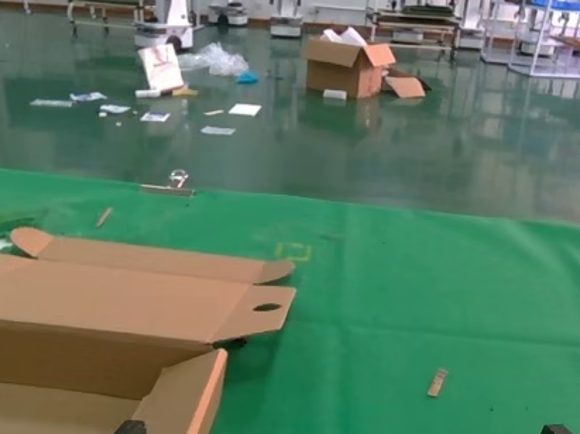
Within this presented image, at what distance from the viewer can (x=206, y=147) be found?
3.15 metres

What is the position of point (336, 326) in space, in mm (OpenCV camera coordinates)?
(43, 100, 508)

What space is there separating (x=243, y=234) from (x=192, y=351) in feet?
0.91

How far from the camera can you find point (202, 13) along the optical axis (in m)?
5.90

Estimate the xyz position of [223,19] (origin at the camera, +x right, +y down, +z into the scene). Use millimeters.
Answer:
(-708, -2130, 5895)

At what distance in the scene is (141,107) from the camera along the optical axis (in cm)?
369.2

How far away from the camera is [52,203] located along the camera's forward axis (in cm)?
71.5

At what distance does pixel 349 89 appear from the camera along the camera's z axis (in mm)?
4105

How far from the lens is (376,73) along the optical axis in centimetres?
415.5

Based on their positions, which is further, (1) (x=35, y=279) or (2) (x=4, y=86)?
(2) (x=4, y=86)

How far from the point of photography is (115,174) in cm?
278.1

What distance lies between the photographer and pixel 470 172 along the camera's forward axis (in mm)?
2953

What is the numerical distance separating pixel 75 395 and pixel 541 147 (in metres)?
3.39

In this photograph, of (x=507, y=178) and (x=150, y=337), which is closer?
(x=150, y=337)

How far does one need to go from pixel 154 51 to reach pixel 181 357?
3832 millimetres

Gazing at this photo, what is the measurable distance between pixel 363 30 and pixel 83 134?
335.1 centimetres

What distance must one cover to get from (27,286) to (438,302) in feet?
1.25

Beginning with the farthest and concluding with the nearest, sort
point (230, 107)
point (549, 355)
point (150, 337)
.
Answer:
point (230, 107), point (549, 355), point (150, 337)

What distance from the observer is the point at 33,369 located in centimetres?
42.3

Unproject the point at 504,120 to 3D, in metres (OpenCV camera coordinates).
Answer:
(1.484, -0.669, 3.746)

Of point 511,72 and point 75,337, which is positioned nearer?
point 75,337

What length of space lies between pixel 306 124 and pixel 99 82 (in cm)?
169.5

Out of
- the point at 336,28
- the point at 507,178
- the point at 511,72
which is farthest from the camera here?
the point at 336,28
